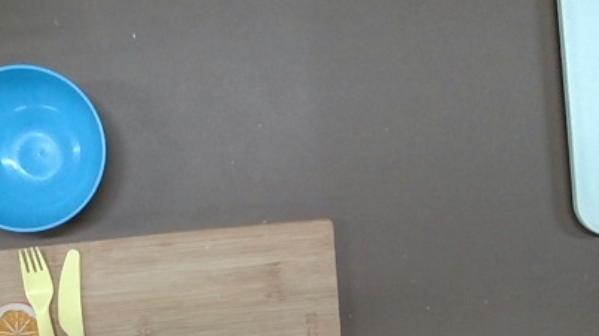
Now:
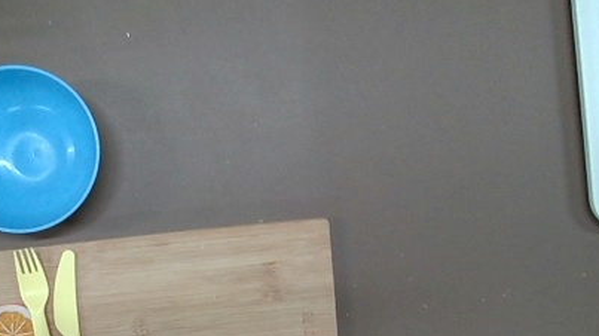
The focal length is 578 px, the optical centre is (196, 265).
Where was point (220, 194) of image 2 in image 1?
[225, 194]
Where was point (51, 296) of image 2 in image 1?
[55, 295]
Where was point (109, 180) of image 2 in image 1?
[114, 180]
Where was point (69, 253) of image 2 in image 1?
[74, 252]
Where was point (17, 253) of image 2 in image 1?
[22, 252]
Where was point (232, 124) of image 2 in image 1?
[237, 125]
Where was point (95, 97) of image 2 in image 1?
[101, 97]
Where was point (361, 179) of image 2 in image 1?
[365, 180]
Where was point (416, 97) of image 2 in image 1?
[420, 100]
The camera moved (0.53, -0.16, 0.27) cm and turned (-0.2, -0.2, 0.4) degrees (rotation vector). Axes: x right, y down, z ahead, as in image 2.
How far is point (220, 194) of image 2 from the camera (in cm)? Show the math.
In image 1: (225, 194)
Lens distortion: small
With the camera's turn undone = (225, 194) rotated by (0.2, 0.2, -0.4) degrees = (227, 192)
Disparity in x = 227 − 220 = 7 px, too small to triangulate
Estimated depth ≈ 52.5 cm
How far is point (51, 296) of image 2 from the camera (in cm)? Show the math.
In image 1: (55, 295)
Lens distortion: small
With the camera's turn undone = (55, 295) rotated by (0.2, 0.2, -0.4) degrees = (57, 294)
Disparity in x = 57 − 51 = 6 px, too small to triangulate
Estimated depth ≈ 51.9 cm
